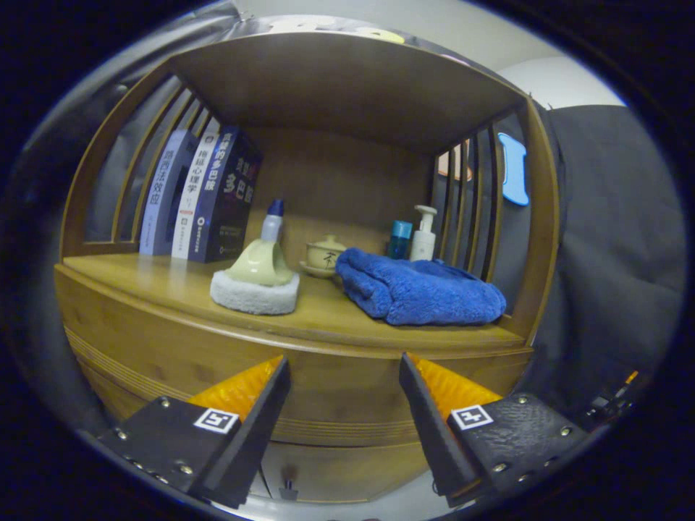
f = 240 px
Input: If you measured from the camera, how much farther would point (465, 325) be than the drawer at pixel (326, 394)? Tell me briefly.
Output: The gap is 2.8 in.
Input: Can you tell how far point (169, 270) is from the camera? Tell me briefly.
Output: 8.5 in from the camera.
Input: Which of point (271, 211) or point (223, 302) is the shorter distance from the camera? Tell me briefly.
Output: It looks like point (223, 302) is nearer.
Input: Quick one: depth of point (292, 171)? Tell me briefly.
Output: 18.7 in.
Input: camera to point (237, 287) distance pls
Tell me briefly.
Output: Looks like 6.3 in.
